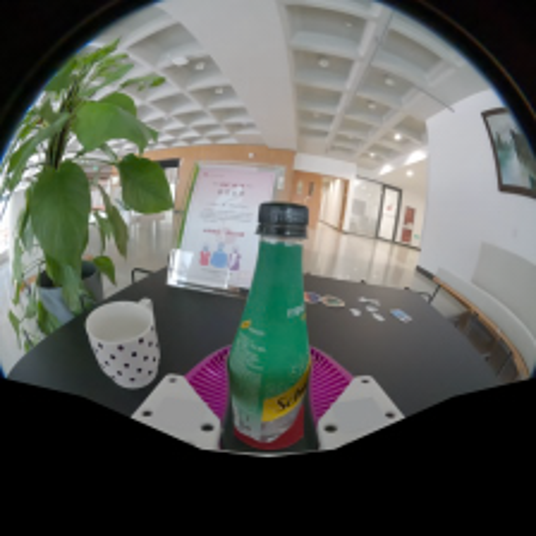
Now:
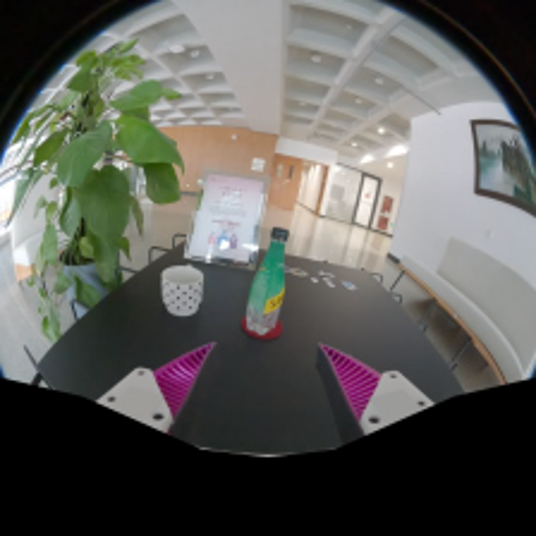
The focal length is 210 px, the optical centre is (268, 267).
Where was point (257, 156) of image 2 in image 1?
hidden
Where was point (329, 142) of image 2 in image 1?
[346, 155]
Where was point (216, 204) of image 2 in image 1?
[210, 207]
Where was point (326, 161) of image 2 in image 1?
[345, 175]
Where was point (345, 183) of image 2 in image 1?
[366, 196]
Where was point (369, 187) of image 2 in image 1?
[390, 199]
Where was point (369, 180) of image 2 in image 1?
[390, 192]
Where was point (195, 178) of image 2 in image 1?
hidden
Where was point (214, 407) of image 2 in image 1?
out of view
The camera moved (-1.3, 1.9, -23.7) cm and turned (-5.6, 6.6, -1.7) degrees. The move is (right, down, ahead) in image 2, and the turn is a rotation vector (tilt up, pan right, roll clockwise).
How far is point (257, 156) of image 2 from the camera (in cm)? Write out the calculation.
In image 1: hidden, so can't triangulate
Depth by eye ≈ 659.8 cm
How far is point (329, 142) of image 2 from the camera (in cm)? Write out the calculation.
In image 1: (346, 155)
Lens distortion: too large to triangulate
Depth by eye ≈ 622.8 cm
